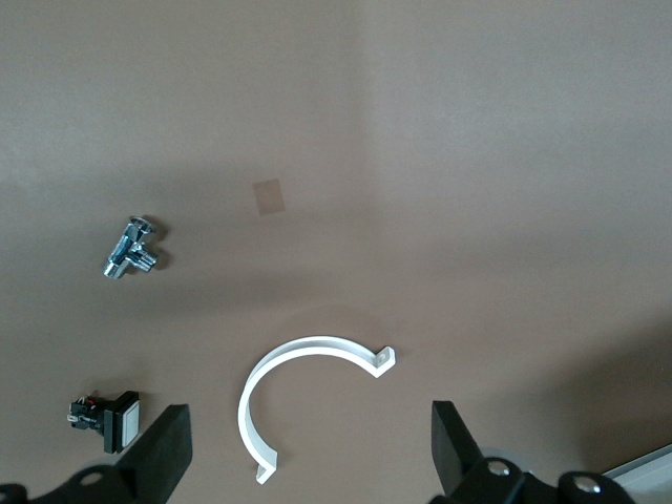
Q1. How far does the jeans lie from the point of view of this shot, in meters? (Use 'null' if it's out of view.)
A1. null

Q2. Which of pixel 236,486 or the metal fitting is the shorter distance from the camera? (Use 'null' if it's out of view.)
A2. metal fitting

